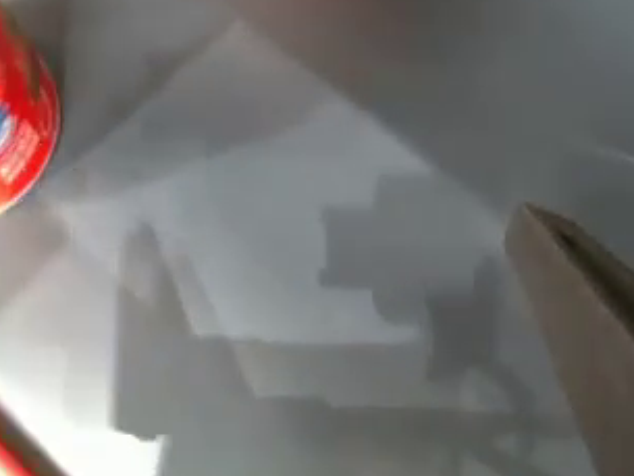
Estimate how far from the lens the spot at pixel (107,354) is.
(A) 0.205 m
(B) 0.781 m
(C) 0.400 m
A
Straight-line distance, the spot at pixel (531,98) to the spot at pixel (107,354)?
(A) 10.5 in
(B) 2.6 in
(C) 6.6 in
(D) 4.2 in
C
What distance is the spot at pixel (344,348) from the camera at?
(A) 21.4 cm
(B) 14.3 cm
A
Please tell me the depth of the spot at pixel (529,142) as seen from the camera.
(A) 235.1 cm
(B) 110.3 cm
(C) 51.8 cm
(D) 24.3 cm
D
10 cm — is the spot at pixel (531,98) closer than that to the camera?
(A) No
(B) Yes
A
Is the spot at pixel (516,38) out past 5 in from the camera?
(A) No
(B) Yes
B
